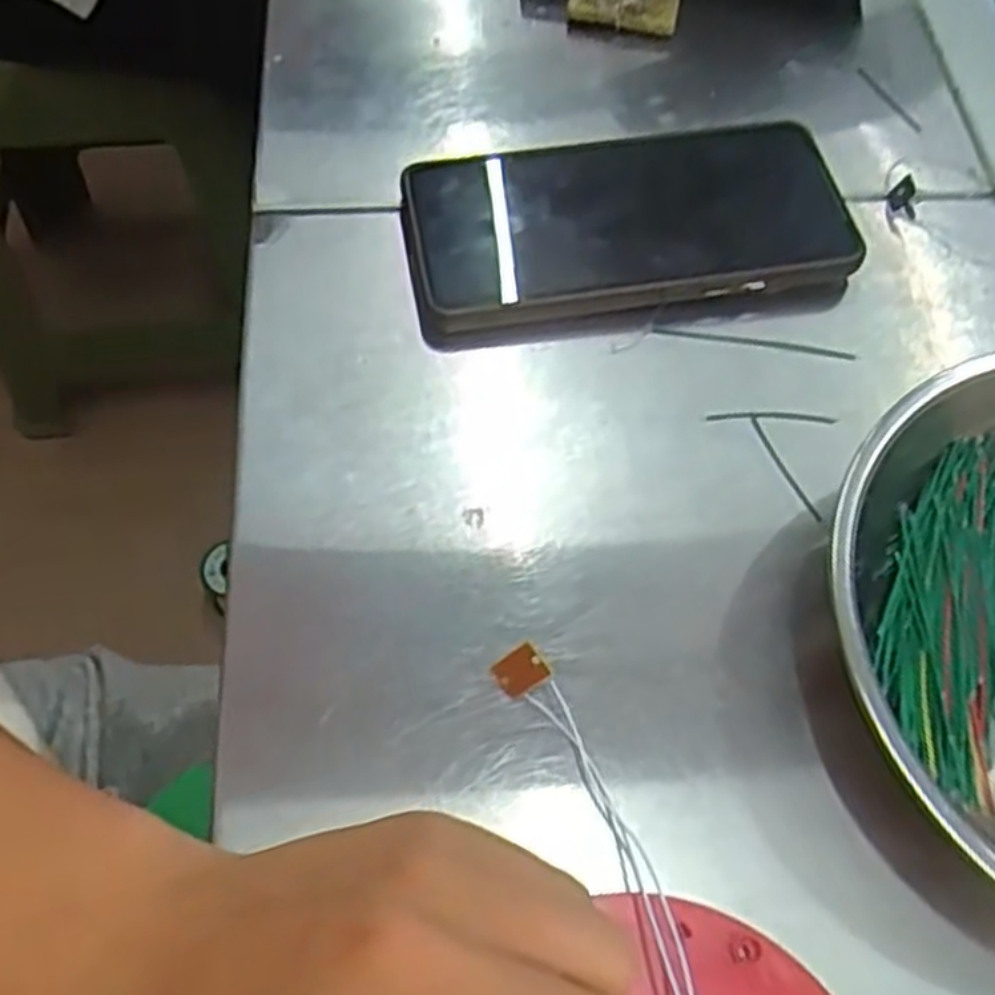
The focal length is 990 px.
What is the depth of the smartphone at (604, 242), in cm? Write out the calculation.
Edge pixels: (408, 257), (846, 204)
Physical span across the view ≈ 16.7 cm
Span in the image = √((846 - 408)² + (257 - 204)²) = 441 px
Distance from the camera = focal length × physical span / span in the image = 990 × 16.7 / 441 = 37.5 cm
